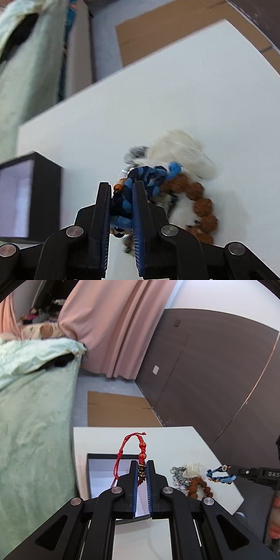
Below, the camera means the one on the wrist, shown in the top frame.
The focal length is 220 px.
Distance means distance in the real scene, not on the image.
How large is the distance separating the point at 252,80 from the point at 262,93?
0.023m

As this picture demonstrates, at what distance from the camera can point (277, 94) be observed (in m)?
0.215

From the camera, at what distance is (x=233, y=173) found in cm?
20.8

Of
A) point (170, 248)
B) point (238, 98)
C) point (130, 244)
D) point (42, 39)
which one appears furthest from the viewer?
point (42, 39)

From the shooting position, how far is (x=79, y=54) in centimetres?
88.8

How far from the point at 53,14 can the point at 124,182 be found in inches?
36.44

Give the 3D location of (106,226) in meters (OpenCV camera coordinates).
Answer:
(-0.013, 0.037, 0.087)

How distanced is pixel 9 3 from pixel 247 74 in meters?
1.835

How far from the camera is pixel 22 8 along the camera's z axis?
659 mm

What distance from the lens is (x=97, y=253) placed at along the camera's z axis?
0.238 feet

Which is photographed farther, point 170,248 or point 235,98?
point 235,98

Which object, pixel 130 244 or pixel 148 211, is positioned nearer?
pixel 148 211

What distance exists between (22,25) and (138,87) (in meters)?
0.661

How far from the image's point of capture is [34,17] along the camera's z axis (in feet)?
2.308

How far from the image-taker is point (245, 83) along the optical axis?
0.791ft

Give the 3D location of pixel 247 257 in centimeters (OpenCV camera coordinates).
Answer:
(4.0, 4.3, 6.6)

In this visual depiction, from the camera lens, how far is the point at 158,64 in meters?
0.317

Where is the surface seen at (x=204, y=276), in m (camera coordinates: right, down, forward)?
(0.021, 0.042, 0.057)

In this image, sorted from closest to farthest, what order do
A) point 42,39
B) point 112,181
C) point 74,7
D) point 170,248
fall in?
1. point 170,248
2. point 112,181
3. point 42,39
4. point 74,7

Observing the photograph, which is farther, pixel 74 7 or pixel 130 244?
pixel 74 7

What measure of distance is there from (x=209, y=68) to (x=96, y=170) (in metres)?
0.202

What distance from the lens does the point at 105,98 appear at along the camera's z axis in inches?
13.17
